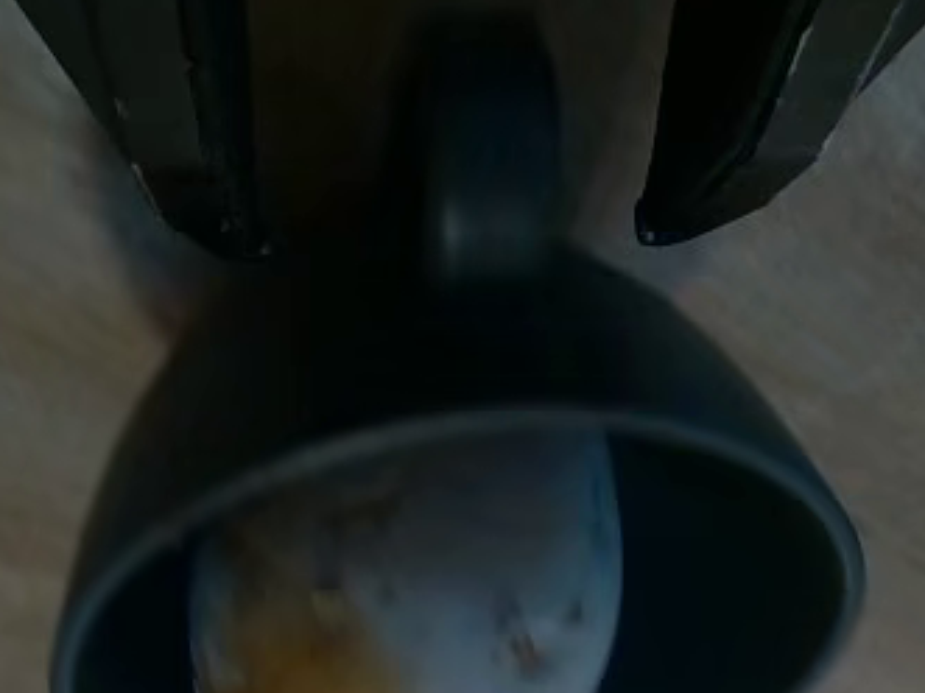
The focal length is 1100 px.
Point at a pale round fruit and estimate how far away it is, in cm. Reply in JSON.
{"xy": [401, 616], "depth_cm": 12.7}
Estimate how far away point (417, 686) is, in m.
0.129
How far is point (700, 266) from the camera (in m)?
0.159
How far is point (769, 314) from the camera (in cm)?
16.8
